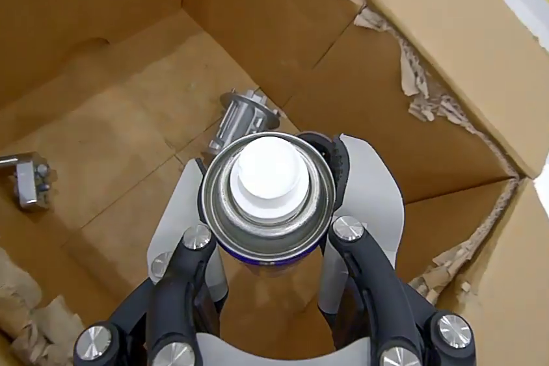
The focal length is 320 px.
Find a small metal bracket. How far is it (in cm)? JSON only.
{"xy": [25, 179], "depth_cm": 21.6}
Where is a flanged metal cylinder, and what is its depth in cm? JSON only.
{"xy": [242, 120], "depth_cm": 25.8}
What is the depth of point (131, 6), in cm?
26.2
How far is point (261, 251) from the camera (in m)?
0.098
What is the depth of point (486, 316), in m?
0.157
